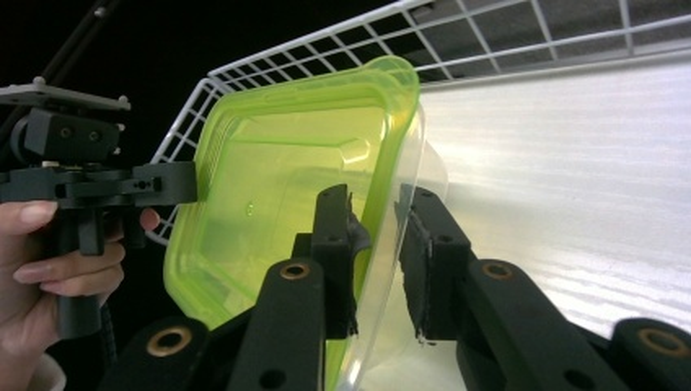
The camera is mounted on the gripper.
The z-distance from the camera to the point at [286, 197] is 17.8 cm.
Comparing how far the point at [641, 212] and the point at [341, 290] are from the camera, the nearer is the point at [341, 290].
The distance between the lens and the point at [111, 245] is 23.4 cm.
From where the picture was taken, the point at [215, 149] is about 22.1 cm away.
Relative to the camera, the point at [624, 106] is deeper than the point at [344, 263] by 5.0 cm.
The Euclidean distance from the point at [344, 263] to the point at [341, 290] measures 0.6 cm.
